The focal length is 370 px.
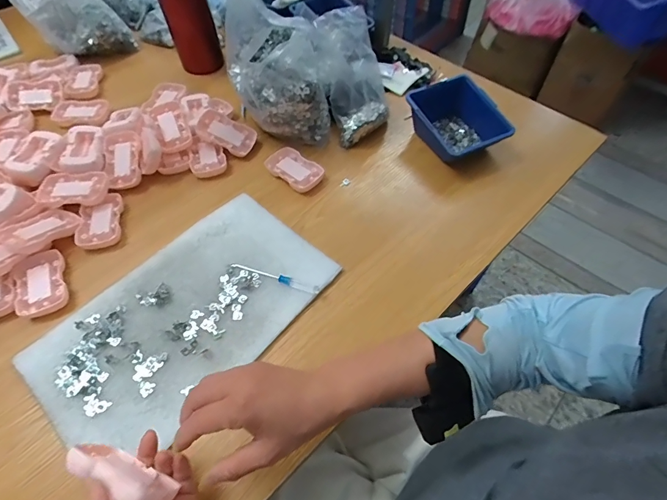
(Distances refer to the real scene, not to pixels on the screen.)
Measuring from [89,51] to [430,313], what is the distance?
2.670 feet

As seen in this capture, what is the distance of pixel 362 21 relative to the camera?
1.819ft

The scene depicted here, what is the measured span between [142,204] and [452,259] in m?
0.45

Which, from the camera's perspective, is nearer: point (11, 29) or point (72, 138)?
point (72, 138)

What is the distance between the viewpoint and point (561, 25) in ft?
4.30

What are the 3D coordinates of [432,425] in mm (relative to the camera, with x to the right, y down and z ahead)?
(91, 161, 336)

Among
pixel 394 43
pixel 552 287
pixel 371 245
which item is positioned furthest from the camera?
pixel 552 287

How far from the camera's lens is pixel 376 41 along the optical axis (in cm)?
76.1

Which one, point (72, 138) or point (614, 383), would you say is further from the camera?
point (72, 138)

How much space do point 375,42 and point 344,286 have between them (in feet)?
1.81

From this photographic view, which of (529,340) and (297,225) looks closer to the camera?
(529,340)

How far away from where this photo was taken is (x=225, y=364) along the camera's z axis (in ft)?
1.35

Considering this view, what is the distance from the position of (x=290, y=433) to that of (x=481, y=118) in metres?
0.53

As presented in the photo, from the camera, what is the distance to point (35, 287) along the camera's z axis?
0.46 m

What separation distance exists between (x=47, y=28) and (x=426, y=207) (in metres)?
0.78

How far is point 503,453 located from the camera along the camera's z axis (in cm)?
37.1

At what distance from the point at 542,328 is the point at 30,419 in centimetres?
51.6

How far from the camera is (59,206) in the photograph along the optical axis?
0.53 meters

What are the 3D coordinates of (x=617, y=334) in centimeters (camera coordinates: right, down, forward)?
(19.3, 5.7, 24.7)

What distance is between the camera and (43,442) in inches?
15.14

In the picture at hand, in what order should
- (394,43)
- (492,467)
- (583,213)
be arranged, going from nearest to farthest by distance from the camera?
(492,467) → (394,43) → (583,213)

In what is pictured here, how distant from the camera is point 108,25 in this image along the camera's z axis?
72.9 centimetres

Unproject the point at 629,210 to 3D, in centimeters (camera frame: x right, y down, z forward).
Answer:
(106.0, -13.9, 130.9)
